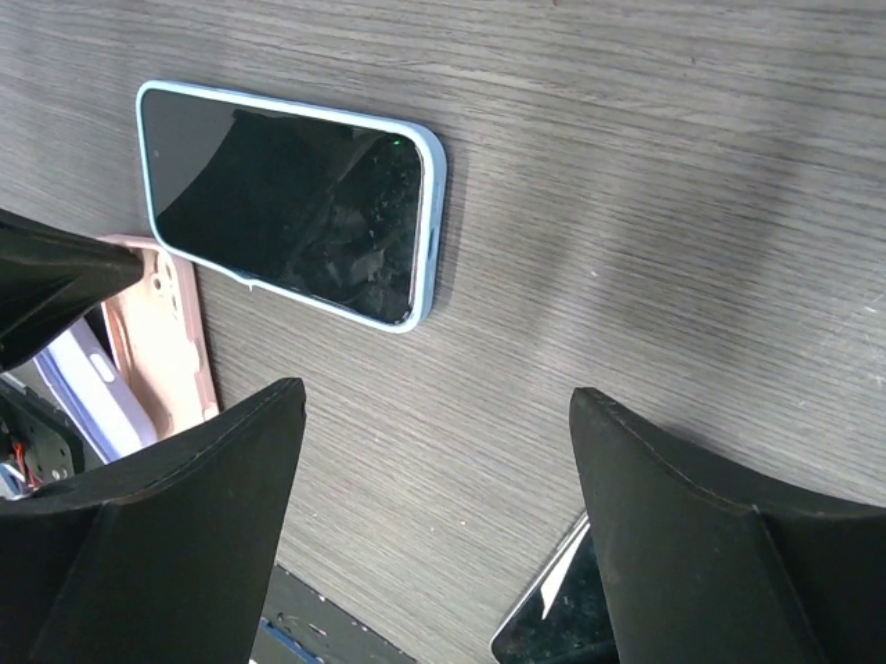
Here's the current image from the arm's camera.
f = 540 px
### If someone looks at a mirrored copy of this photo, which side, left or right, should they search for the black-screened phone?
Right

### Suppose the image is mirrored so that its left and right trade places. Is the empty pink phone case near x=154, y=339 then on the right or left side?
Right

